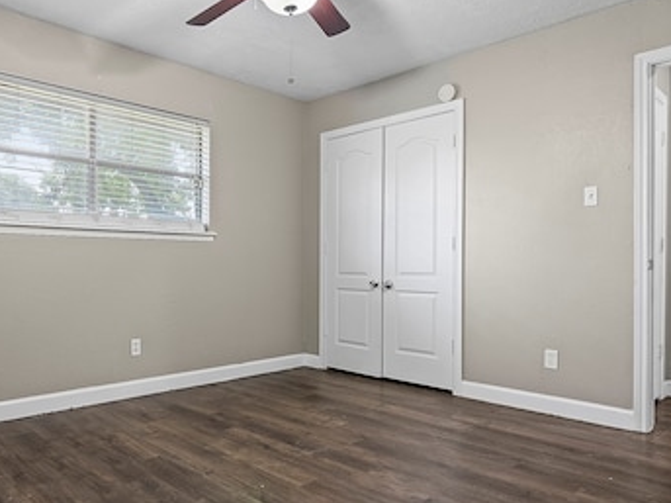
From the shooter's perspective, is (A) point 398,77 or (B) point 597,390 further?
(A) point 398,77

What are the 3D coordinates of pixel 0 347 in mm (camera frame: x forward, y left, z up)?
(3009, 2083, -594)

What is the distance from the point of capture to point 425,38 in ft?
12.3

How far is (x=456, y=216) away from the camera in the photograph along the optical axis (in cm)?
414

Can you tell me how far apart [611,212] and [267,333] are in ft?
9.31

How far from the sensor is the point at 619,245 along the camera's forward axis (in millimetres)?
3428

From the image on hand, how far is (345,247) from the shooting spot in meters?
4.86

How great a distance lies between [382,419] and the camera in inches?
134

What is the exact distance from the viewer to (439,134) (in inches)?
167

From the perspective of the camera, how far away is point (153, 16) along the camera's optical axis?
126 inches

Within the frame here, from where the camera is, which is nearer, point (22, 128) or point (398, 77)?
point (22, 128)

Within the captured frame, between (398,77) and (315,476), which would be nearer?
(315,476)

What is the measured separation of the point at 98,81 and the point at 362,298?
2806 mm

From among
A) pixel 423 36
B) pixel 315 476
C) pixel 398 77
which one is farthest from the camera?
pixel 398 77

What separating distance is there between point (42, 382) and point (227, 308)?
5.20 feet

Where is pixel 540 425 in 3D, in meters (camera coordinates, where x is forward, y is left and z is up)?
(3.39, -1.22, -1.05)

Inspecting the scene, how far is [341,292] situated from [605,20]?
9.31 ft

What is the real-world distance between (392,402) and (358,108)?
2545 millimetres

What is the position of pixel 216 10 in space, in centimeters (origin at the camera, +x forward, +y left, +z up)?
(252, 61, 121)

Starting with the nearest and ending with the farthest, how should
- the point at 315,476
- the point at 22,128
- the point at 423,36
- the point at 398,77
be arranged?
the point at 315,476 → the point at 22,128 → the point at 423,36 → the point at 398,77

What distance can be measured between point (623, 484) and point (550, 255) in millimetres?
1553

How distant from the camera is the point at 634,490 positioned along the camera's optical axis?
2473 mm

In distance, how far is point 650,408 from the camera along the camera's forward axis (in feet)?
11.1
